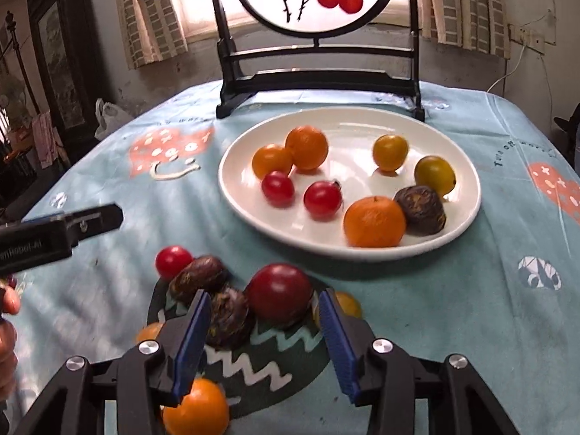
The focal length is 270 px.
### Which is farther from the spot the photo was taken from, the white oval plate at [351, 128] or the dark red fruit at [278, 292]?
The white oval plate

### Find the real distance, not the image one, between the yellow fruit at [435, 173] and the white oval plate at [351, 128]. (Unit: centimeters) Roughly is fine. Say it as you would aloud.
Fifteen centimetres

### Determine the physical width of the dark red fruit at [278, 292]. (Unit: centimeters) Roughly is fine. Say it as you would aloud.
Four centimetres

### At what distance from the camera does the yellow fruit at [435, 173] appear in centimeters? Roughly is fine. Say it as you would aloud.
Nineteen centimetres

